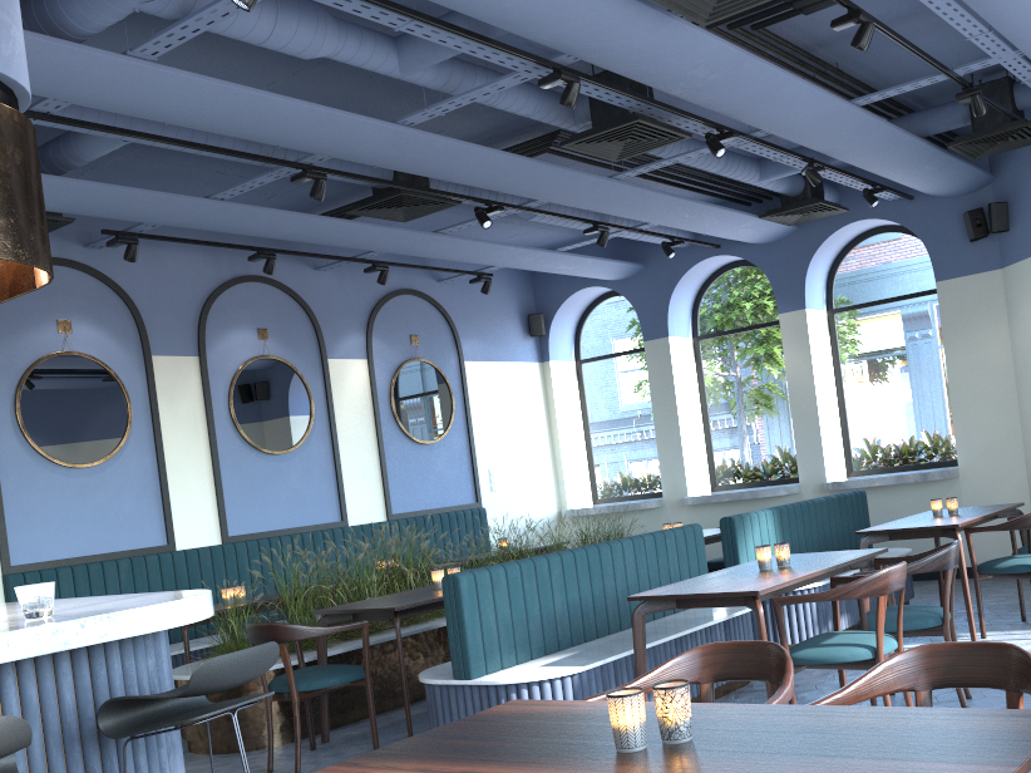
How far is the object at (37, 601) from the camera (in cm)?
337.5
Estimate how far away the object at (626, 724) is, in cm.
228.4
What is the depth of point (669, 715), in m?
2.268
